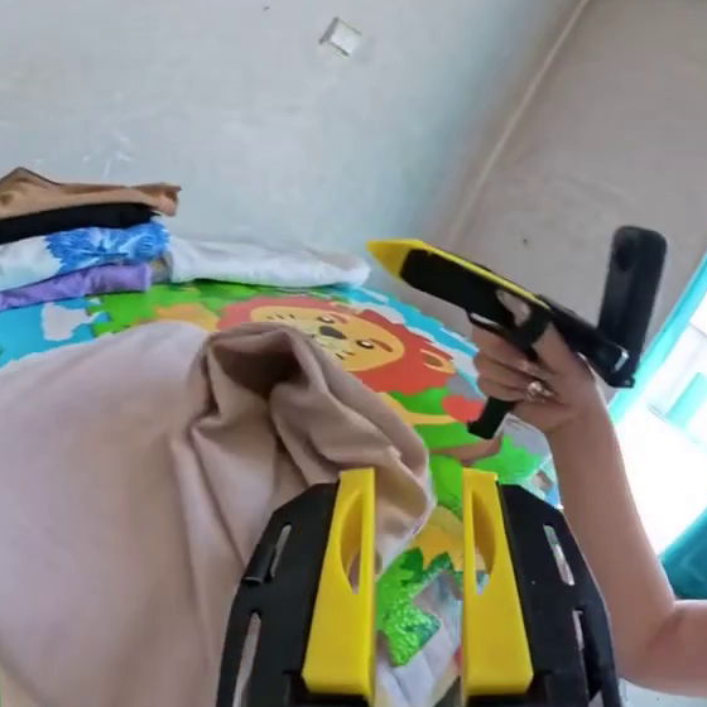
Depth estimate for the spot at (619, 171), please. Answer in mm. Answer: 1302
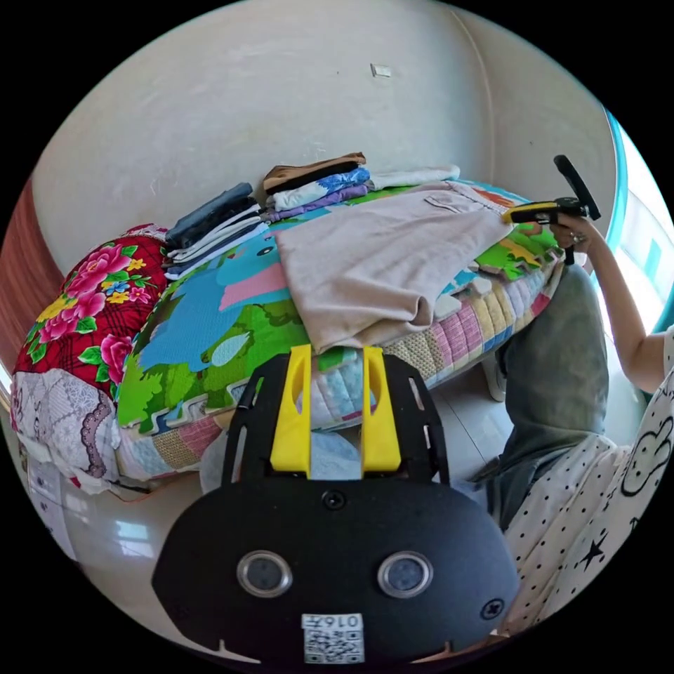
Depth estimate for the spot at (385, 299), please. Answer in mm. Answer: 202
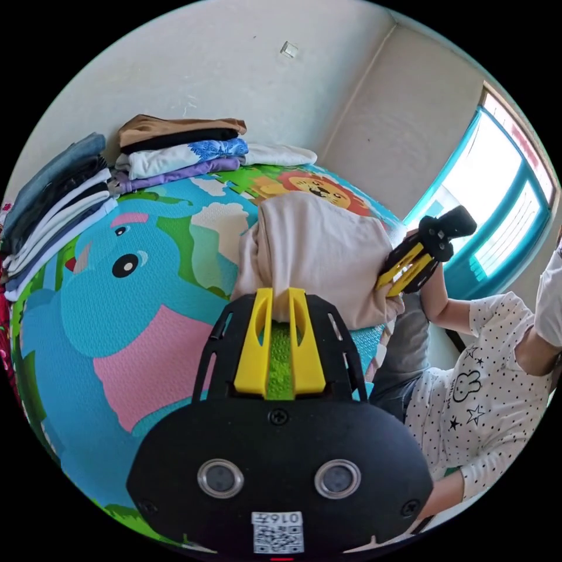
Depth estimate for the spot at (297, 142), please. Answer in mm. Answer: 1057
